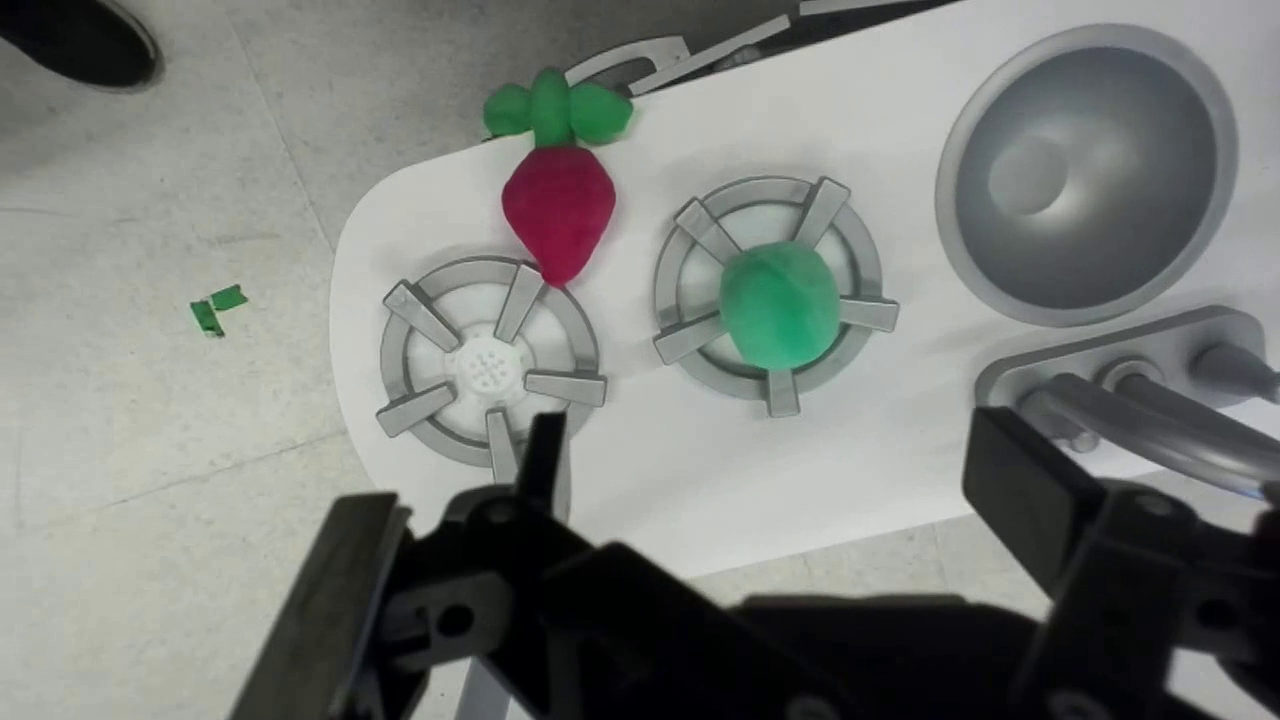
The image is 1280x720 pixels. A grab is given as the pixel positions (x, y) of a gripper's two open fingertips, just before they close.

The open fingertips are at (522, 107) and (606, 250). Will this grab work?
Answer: No

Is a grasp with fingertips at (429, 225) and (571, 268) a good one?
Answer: No

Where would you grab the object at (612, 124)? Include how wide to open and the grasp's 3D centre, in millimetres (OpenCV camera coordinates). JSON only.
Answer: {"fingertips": [[497, 160], [636, 199]], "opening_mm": 79, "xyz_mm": [-40, -100, 403]}

